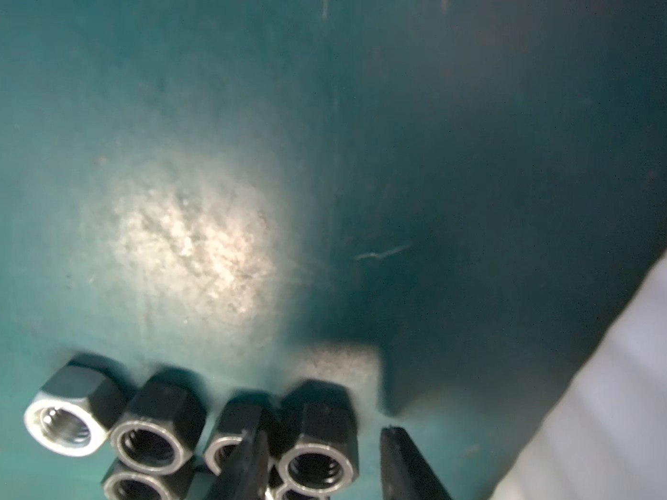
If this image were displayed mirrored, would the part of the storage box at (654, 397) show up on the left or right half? left
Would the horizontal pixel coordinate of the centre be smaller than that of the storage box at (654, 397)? yes
